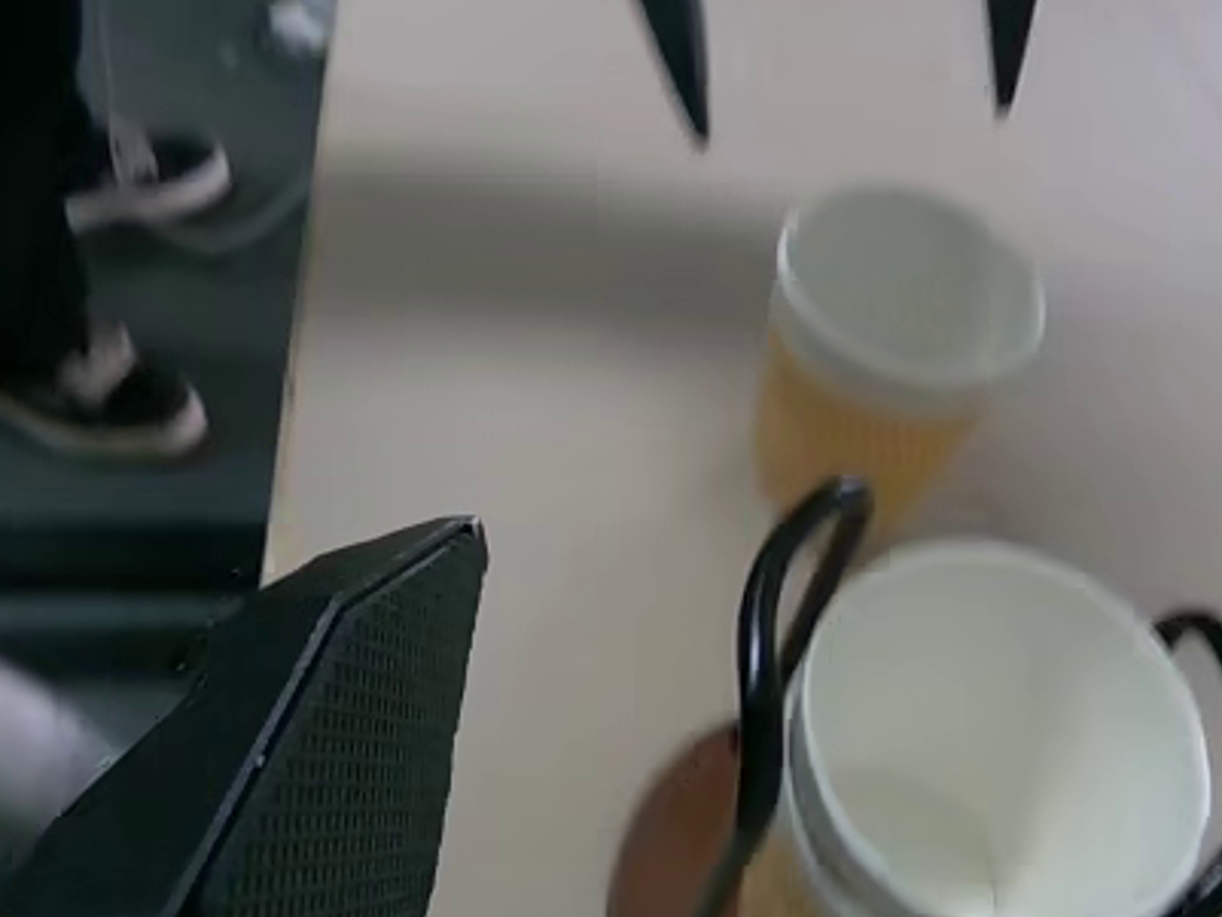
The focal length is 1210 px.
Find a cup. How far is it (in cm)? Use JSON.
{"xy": [903, 318], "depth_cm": 34.4}
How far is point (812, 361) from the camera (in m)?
0.295
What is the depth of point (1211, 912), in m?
0.180
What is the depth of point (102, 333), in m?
1.204
